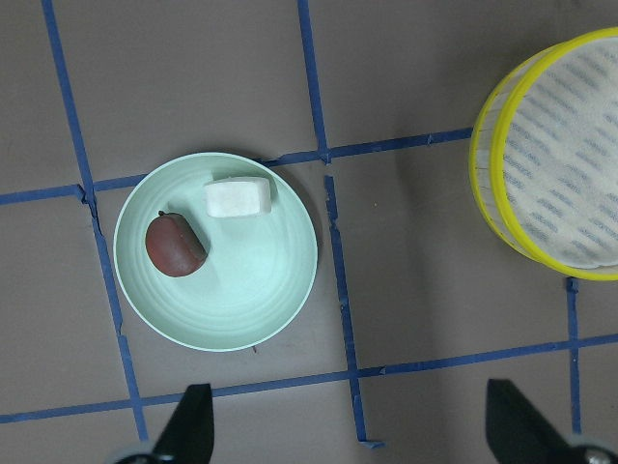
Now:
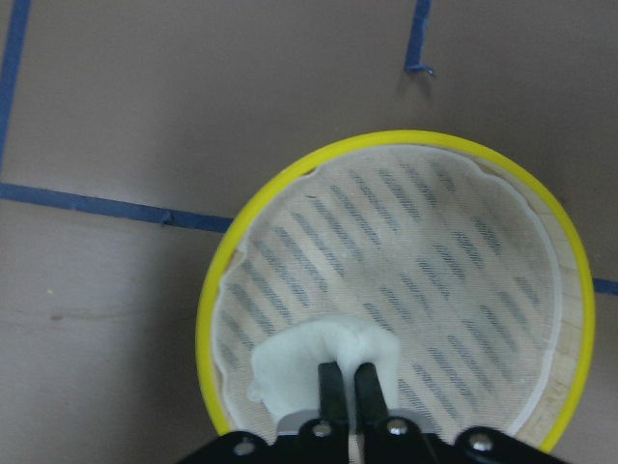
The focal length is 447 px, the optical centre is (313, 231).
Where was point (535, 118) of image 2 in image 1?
out of view
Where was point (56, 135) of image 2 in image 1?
[398, 125]
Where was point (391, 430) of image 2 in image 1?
on the gripper
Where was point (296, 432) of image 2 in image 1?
on the gripper
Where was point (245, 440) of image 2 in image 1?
on the gripper
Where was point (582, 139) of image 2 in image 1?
out of view
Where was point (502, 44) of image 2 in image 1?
out of view
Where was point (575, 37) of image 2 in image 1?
out of view
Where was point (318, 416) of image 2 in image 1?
on the gripper
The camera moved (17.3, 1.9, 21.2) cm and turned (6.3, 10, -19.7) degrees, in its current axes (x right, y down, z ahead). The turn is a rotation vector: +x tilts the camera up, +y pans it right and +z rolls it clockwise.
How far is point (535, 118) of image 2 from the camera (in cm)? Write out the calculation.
Match in image 1: out of view, so can't triangulate
Depth ≈ 28.7 cm
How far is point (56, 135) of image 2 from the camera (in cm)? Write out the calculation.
Match in image 1: (398, 125)
Lens distortion: small
Corrected for the turn = (398, 125) rotated by (-6.3, -10, 19.7) degrees = (341, 197)
Disparity in x = 341 - 56 = 285 px
Pixels from centre = 341 - 313 = 28 px
Depth = (focal length · move right - pixels from centre · move ahead) / disparity = (447 · 17.3 - 28 · 21.2) / 285 = (7733.1 - 593.6) / 285 = 7139.5 / 285 = 25.1 cm
